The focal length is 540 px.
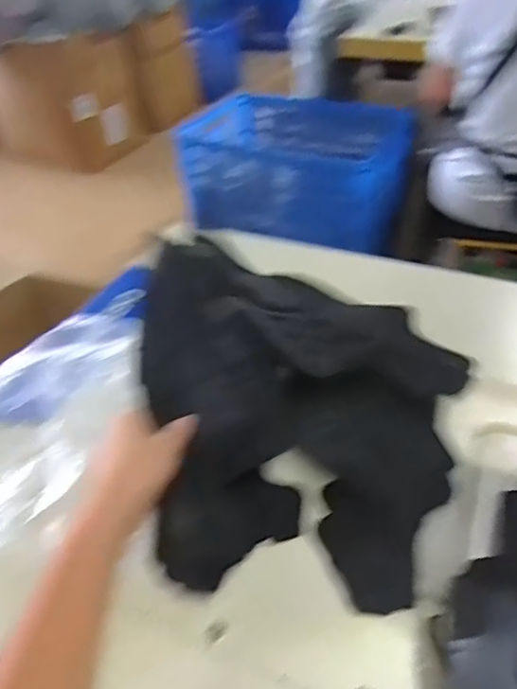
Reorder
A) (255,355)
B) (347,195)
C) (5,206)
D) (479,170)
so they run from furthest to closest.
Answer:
(5,206) → (347,195) → (479,170) → (255,355)

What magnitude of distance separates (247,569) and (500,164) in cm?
109.5

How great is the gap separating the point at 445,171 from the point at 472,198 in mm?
92

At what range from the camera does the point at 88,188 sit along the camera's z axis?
2.495m

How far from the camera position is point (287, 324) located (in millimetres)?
529

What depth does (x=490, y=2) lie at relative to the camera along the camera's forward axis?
0.979 m

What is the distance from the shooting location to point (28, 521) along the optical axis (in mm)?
421

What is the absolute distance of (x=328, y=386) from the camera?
481 mm

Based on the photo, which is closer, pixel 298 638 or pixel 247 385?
pixel 298 638

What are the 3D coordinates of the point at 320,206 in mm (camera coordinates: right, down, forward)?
(189, -419, 1629)

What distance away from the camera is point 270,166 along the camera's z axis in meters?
1.607

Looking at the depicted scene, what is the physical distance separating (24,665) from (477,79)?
3.867 feet

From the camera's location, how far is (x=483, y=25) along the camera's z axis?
99.8 centimetres

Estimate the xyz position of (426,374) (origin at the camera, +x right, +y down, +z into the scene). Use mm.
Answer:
(144, 26, 458)

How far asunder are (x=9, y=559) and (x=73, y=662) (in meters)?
0.145

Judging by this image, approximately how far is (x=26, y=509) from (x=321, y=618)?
0.243 meters

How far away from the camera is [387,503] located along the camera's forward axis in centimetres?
40.7

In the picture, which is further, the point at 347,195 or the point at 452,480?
the point at 347,195

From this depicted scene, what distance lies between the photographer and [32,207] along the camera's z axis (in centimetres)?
241.0

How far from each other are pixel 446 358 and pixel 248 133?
1.518 metres

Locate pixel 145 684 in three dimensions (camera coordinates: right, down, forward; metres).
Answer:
(-0.071, 0.212, 0.334)

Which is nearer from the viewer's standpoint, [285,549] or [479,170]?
[285,549]

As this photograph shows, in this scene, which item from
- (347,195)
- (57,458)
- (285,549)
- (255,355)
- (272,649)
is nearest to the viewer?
(272,649)
